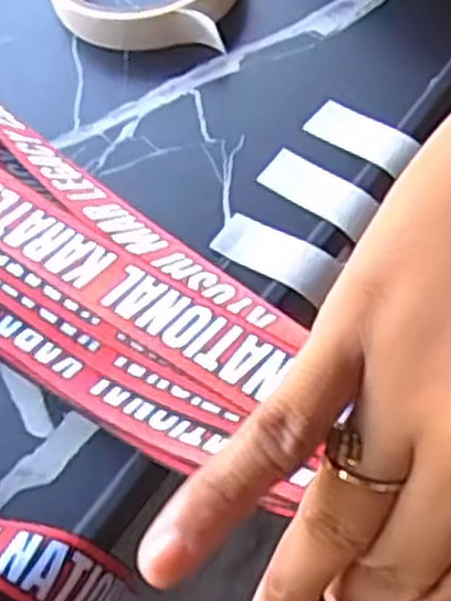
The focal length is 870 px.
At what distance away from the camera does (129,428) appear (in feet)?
0.887

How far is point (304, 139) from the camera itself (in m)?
0.341

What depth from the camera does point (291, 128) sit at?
0.344 metres

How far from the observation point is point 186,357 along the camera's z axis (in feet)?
0.822

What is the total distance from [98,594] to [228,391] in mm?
83

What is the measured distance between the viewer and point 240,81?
0.363 m

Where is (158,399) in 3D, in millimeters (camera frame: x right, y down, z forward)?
(-20, 29, 269)

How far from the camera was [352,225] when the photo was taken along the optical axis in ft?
1.040

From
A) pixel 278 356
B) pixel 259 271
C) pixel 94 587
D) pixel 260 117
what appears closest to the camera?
pixel 278 356

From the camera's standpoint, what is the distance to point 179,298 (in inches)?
10.42

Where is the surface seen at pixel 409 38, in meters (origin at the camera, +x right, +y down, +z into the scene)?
(0.079, -0.113, 0.363)

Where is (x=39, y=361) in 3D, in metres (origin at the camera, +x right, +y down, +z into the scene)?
(-0.059, 0.019, 0.291)

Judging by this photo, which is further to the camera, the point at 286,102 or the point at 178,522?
the point at 286,102

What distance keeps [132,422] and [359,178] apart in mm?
127

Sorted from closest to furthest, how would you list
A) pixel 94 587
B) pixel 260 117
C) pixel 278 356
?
pixel 278 356 → pixel 94 587 → pixel 260 117

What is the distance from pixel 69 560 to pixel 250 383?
3.13 inches

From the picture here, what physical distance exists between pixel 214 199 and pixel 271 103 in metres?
0.051

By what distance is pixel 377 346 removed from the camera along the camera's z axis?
0.174 meters

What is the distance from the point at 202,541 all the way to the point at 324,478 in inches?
1.18

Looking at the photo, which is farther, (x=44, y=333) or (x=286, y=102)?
(x=286, y=102)

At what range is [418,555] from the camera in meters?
0.185

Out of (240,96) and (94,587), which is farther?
(240,96)
